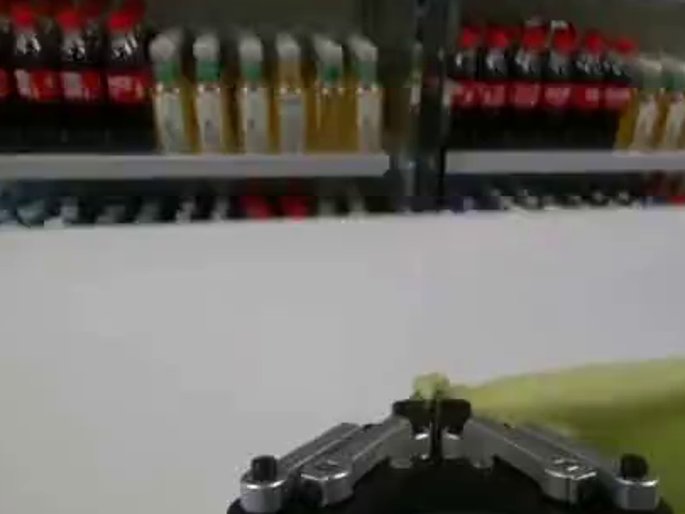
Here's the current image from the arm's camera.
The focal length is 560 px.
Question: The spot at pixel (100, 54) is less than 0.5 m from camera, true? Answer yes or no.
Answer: no

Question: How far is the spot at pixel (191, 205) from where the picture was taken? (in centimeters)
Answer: Looks like 124.0 cm.

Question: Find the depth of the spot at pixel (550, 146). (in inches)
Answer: Around 46.8 in.

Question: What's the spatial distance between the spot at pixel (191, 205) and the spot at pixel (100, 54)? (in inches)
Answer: About 13.6 in.

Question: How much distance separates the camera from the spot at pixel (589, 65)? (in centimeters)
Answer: It's roughly 113.0 cm from the lens.

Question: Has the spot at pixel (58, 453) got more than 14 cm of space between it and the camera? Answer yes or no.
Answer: yes

